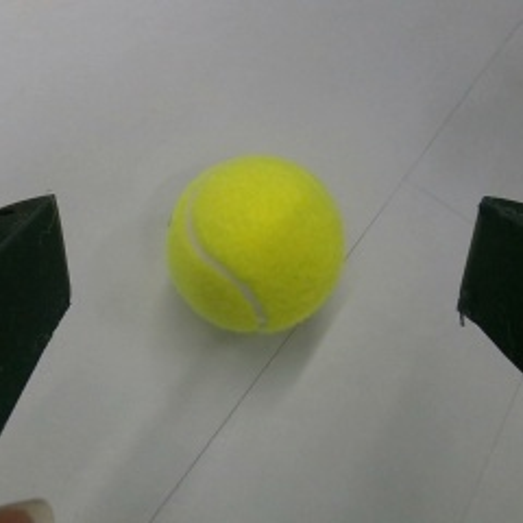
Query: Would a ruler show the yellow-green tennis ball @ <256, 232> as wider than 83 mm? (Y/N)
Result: N
